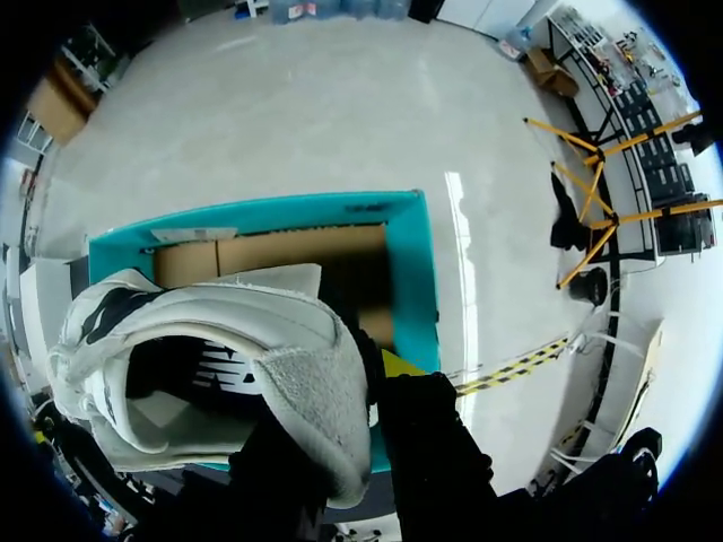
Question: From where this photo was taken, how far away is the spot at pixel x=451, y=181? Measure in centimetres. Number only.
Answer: 118.0

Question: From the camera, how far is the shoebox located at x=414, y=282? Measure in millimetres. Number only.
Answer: 235

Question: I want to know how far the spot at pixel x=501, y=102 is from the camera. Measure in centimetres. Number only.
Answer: 125.9

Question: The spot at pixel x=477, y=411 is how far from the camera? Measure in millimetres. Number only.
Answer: 1182

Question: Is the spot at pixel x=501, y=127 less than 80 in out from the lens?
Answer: yes

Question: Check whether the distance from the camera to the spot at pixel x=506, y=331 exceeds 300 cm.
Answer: no

